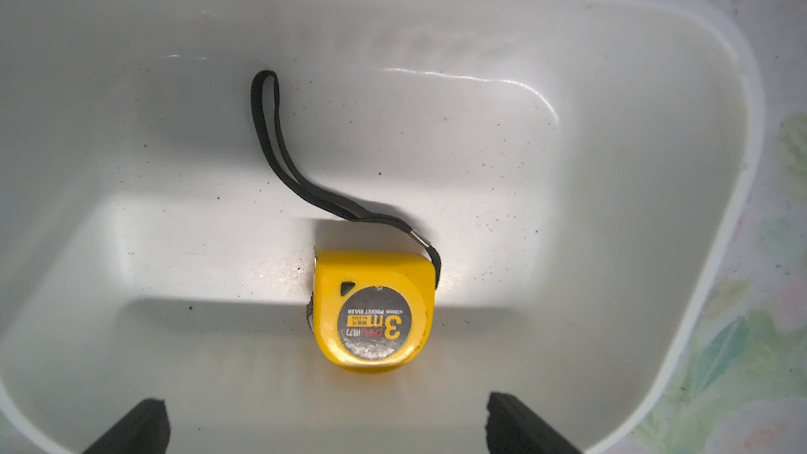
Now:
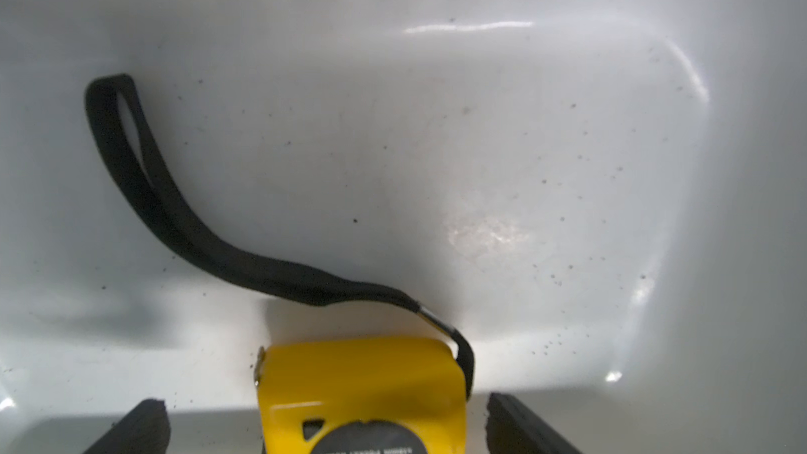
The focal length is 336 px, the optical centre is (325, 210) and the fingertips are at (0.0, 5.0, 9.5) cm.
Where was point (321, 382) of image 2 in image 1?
[354, 261]
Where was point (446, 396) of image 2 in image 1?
[425, 280]
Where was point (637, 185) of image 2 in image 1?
[531, 174]
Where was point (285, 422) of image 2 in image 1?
[330, 281]
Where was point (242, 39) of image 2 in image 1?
[337, 63]
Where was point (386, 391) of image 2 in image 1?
[392, 270]
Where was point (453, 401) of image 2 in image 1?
[429, 285]
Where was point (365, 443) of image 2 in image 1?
[376, 303]
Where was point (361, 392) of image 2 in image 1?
[378, 269]
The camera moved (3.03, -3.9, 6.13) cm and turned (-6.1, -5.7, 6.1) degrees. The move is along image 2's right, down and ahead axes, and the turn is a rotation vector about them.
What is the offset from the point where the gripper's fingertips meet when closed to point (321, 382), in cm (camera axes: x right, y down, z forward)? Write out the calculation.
Match in image 1: (354, 261)
Lens distortion: small
Corrected for the turn = (354, 261) rotated by (6.1, 5.7, -6.1) degrees = (391, 220)
Parallax in y = 220 - 382 = -162 px
Pixels from centre = 220 - 210 = 10 px
Depth = (focal length * move down - pixels from centre * move ahead) / parallax = (336 * (-3.9) - 10 * 6.13) / (-162) = (-1310.4 - 61.3) / (-162) = -1371.7 / (-162) = 8.5 cm
Right of the camera ≈ -0.1 cm
Down from the camera ≈ 4.0 cm
From the fingertips = (right, down, depth) - fingertips = (-0.1, 4.0, 8.5) - (0.0, 5.0, 9.5) = (-0.1, -1.0, -1.0) cm
Would closing now pinch that exact spot? maybe
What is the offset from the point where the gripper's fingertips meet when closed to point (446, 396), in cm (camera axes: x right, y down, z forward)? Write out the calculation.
Match in image 1: (425, 280)
Lens distortion: small
Corrected for the turn = (425, 280) rotated by (6.1, 5.7, -6.1) degrees = (466, 232)
Parallax in y = 232 - 396 = -164 px
Pixels from centre = 232 - 210 = 22 px
Depth = (focal length * move down - pixels from centre * move ahead) / parallax = (336 * (-3.9) - 22 * 6.13) / (-164) = (-1310.4 - 134.86) / (-164) = -1445.26 / (-164) = 8.8 cm
Right of the camera ≈ 3.2 cm
Down from the camera ≈ 4.5 cm
From the fingertips = (right, down, depth) - fingertips = (3.2, 4.5, 8.8) - (0.0, 5.0, 9.5) = (3.2, -0.5, -0.7) cm
Would closing now pinch that exact spot? maybe
